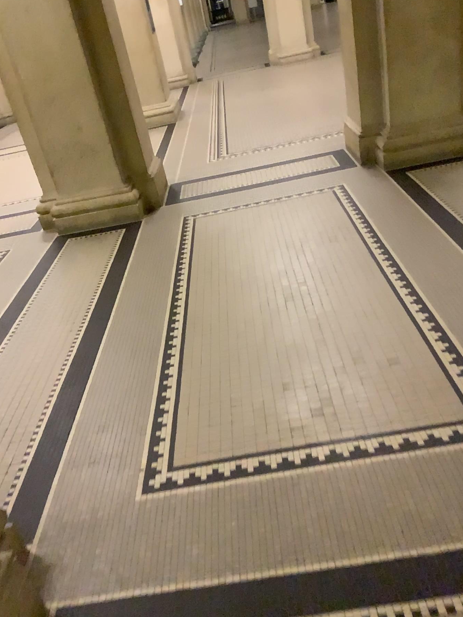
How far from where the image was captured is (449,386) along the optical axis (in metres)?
1.98

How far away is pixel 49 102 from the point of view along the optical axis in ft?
13.1

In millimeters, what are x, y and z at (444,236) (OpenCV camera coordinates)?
(1189, -401, 3042)

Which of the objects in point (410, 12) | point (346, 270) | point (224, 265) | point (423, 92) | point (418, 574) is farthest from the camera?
point (423, 92)

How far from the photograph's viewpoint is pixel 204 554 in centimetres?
158

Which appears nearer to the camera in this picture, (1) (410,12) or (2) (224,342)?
(2) (224,342)

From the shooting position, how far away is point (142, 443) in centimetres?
204

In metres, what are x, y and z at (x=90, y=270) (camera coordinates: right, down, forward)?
(-0.94, -0.26, 3.66)

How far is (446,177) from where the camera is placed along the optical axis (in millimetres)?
3867

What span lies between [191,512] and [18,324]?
1872mm

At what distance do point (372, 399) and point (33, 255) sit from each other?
10.0ft

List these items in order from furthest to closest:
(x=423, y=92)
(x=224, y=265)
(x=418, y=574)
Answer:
(x=423, y=92)
(x=224, y=265)
(x=418, y=574)

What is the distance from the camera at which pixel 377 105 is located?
13.7 ft

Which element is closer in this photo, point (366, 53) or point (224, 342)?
point (224, 342)

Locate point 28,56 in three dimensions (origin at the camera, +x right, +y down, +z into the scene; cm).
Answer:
(-144, -179, 384)

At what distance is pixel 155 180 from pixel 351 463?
333cm

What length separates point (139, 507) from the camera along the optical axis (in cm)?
178

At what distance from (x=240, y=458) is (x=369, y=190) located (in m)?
2.66

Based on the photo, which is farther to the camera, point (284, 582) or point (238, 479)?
point (238, 479)

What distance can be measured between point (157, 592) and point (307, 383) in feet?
3.11

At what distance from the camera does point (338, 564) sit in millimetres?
1466

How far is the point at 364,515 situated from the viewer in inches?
62.6

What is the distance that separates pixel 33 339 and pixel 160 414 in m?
1.12
